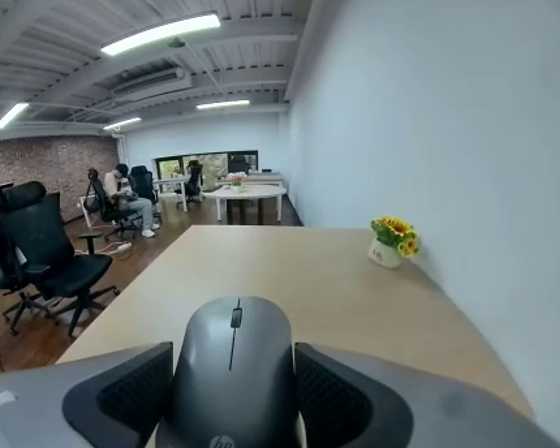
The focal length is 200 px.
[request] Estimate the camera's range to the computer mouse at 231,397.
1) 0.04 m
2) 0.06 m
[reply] 2) 0.06 m
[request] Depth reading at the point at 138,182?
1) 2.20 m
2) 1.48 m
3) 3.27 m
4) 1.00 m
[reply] 3) 3.27 m
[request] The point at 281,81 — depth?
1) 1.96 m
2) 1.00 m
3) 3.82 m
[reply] 3) 3.82 m
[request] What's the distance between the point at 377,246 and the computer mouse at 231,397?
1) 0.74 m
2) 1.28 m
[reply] 1) 0.74 m
